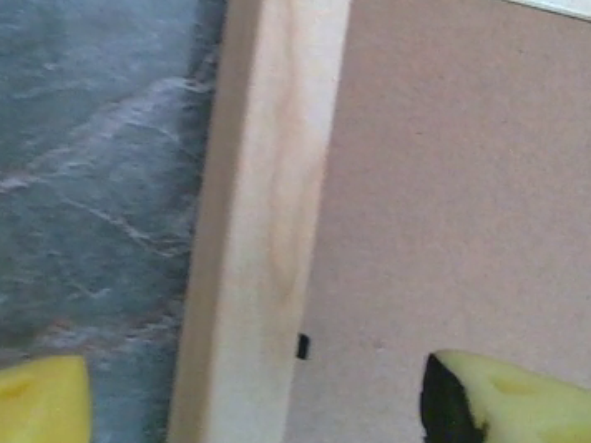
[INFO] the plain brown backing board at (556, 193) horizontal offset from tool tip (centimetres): 6.6 to the right
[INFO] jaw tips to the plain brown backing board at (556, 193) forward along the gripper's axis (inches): 2.2
